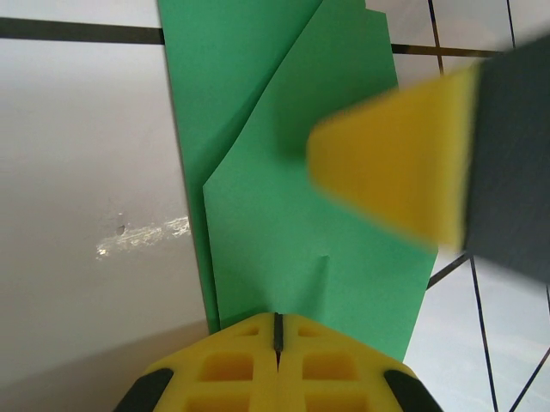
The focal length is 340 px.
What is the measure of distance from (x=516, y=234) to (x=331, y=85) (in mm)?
74

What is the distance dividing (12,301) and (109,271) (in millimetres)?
17

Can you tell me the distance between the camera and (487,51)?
0.193m

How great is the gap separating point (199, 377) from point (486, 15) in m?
0.237

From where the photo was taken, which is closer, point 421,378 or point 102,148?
point 102,148

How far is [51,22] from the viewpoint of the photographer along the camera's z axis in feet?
0.226

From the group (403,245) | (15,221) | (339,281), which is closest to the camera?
(15,221)

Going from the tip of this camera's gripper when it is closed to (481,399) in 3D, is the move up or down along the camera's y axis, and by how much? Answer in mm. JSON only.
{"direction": "down", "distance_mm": 64}

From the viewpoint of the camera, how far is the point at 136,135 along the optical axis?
3.07 inches

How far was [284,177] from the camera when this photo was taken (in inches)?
3.93

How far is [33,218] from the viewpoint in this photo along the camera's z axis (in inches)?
2.60

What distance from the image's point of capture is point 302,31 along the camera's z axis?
0.108m

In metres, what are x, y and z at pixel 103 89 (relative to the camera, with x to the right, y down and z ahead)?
(-0.037, -0.026, 0.074)

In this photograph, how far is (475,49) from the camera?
184 millimetres

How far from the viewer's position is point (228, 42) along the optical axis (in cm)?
9.2

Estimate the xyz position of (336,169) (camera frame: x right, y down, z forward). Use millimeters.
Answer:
(15, -9, 79)

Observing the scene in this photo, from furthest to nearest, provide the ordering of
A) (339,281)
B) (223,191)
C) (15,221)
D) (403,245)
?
(403,245)
(339,281)
(223,191)
(15,221)

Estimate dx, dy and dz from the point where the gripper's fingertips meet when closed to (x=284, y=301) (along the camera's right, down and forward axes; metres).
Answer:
(0.002, -0.007, 0.005)

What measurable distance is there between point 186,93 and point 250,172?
2.6cm

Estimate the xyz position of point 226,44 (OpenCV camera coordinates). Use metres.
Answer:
(-0.013, -0.045, 0.092)

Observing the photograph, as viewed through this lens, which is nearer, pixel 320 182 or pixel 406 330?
pixel 320 182

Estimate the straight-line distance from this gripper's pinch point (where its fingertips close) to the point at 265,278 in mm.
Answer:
15

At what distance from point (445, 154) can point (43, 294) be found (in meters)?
0.081

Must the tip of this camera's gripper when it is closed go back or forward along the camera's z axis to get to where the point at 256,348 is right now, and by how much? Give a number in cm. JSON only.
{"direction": "back", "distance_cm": 2.2}

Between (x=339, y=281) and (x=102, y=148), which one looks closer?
(x=102, y=148)

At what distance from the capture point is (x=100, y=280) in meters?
0.073

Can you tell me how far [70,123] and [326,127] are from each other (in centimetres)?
5.6
